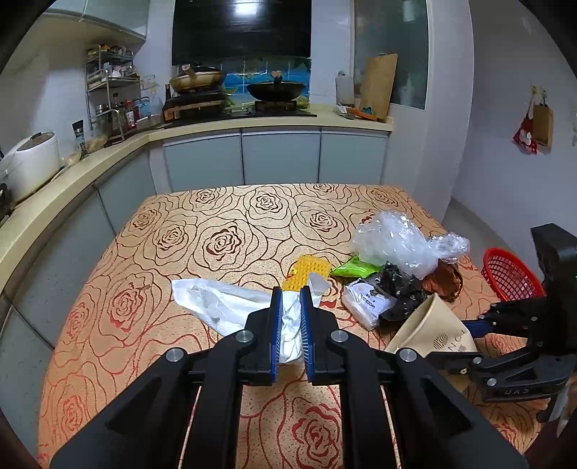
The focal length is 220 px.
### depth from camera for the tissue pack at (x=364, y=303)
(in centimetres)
21.7 cm

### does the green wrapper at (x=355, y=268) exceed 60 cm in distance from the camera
No

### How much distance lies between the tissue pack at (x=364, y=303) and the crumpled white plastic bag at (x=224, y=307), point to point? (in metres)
0.155 m

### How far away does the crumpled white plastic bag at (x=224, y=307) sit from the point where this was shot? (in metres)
0.118 m

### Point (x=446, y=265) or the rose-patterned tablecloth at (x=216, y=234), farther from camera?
The rose-patterned tablecloth at (x=216, y=234)

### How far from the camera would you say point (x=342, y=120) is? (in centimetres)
91.4 cm

